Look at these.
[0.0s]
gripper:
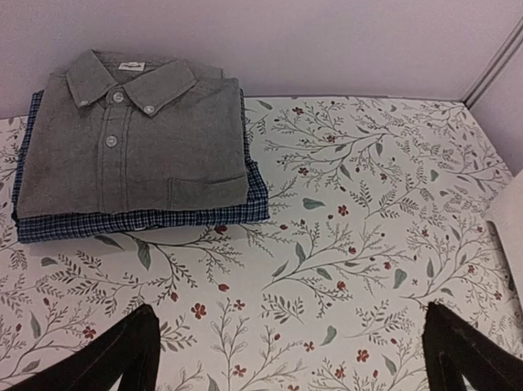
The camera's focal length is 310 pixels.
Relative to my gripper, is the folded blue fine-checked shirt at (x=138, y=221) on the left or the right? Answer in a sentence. With the gripper as reference, the folded blue fine-checked shirt at (x=138, y=221) sits to the left.
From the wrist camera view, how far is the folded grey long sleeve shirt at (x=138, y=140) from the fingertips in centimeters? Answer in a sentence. The straight-line distance between the gripper tips and the folded grey long sleeve shirt at (x=138, y=140) is 25.7 cm.
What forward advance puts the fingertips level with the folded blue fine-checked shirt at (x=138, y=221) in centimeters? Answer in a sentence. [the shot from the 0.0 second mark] Along the tool axis, the folded blue fine-checked shirt at (x=138, y=221) sits beyond the tool tip by 16.8 cm.
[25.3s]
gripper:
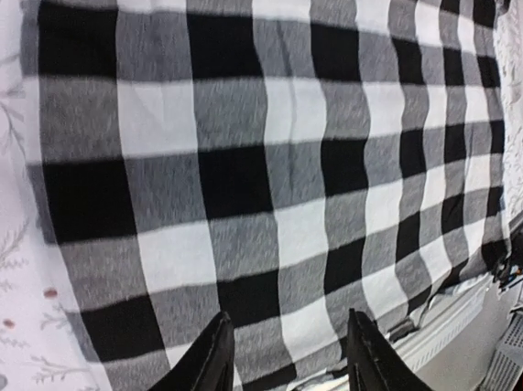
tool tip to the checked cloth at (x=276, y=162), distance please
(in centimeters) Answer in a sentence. The Euclidean distance from the gripper fingertips to the checked cloth at (x=276, y=162) is 10.5 cm.
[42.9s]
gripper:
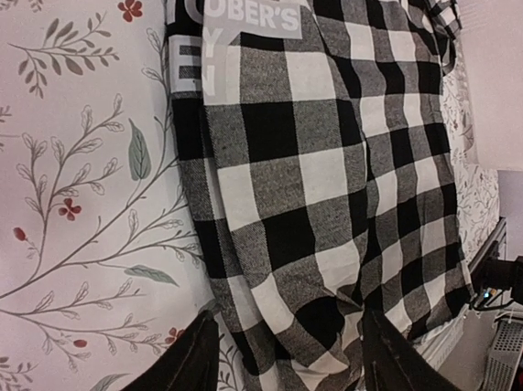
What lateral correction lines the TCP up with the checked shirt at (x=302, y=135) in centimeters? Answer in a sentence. Laterally, the checked shirt at (x=302, y=135) lies away from the gripper tips by 0.8 cm to the right.
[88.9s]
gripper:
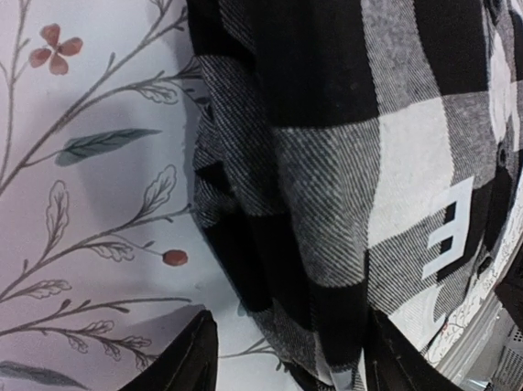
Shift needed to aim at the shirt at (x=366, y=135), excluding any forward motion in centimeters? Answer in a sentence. Along its own axes, the gripper should go toward the shirt at (x=366, y=135) by 1.6 cm to the right and 6.6 cm up.
